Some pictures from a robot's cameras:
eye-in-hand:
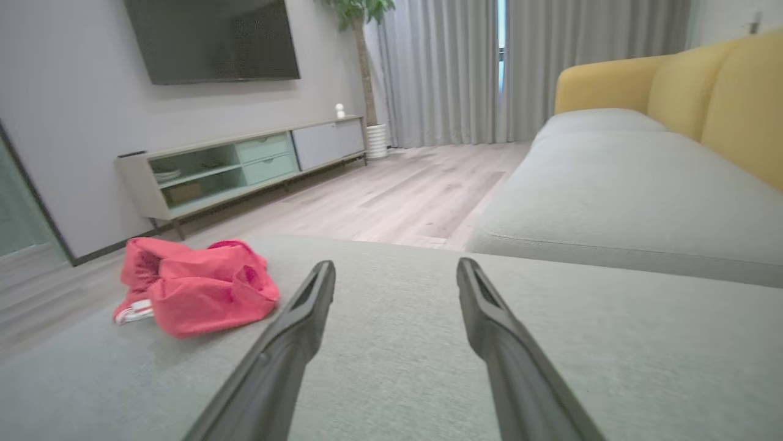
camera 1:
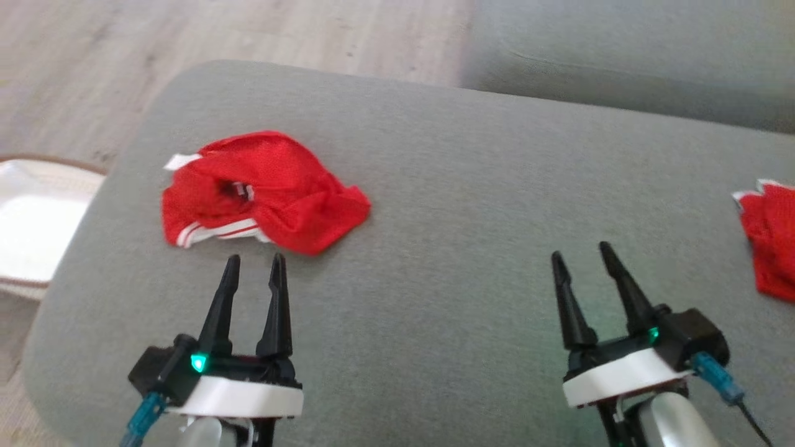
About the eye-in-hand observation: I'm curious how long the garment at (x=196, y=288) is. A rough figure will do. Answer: 18 cm
